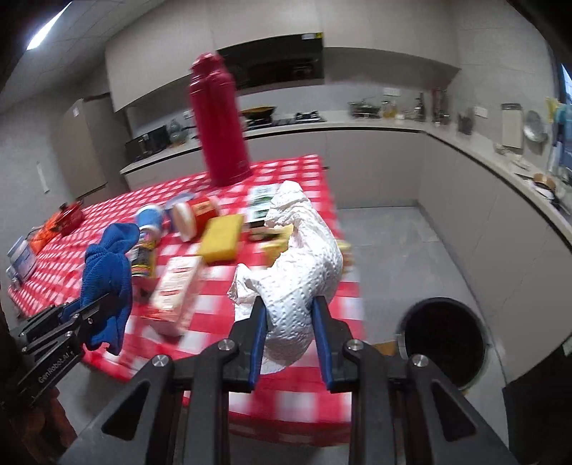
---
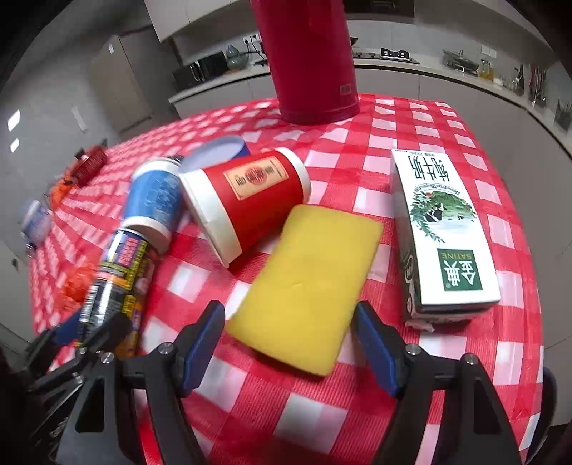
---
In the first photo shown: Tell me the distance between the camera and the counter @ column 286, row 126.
In camera coordinates, the counter @ column 286, row 126 has a depth of 60.9 inches.
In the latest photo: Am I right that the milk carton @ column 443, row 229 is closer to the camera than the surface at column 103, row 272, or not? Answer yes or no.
yes
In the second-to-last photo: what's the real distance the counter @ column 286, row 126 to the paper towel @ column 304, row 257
The counter @ column 286, row 126 and the paper towel @ column 304, row 257 sit about 67.2 inches from each other.
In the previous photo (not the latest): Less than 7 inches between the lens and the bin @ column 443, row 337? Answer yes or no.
no
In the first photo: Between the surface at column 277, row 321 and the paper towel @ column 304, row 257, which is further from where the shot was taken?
When the paper towel @ column 304, row 257 and the surface at column 277, row 321 are compared by camera distance, the farther is the paper towel @ column 304, row 257.
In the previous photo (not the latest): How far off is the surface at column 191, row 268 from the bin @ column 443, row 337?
The straight-line distance between the bin @ column 443, row 337 and the surface at column 191, row 268 is 24.5 inches.
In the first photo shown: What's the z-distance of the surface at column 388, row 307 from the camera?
The distance between the camera and the surface at column 388, row 307 comes out to 45.7 inches.
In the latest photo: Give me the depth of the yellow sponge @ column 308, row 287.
The photo places the yellow sponge @ column 308, row 287 at a depth of 4.6 inches.
